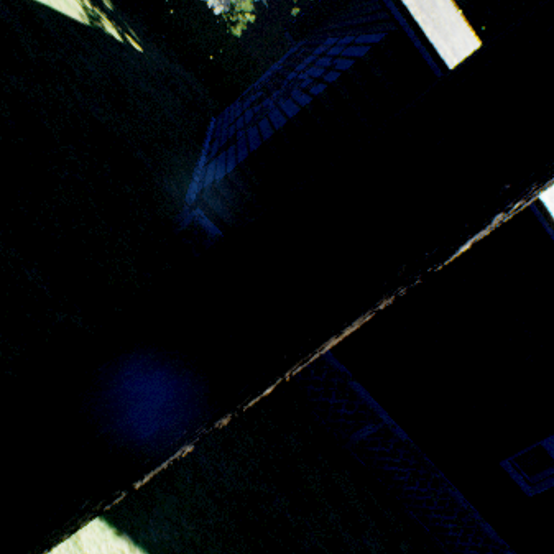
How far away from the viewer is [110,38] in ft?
39.7

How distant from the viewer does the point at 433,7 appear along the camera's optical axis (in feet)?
27.1

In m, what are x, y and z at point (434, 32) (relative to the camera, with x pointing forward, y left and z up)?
(6.80, -1.78, 2.93)

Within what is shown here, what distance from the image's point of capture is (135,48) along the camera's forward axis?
46.8 feet

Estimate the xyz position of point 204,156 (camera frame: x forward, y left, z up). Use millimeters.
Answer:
(11081, 1649, 2542)

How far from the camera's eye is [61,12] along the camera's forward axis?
31.4 ft

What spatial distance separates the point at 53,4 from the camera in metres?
9.44

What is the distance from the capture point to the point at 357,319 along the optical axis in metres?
2.59

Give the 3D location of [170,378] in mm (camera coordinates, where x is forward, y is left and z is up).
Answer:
(2452, 532, -488)

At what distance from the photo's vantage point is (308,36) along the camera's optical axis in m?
15.3

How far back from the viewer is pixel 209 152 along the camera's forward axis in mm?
11320

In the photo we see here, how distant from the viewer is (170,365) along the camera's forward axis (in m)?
2.46
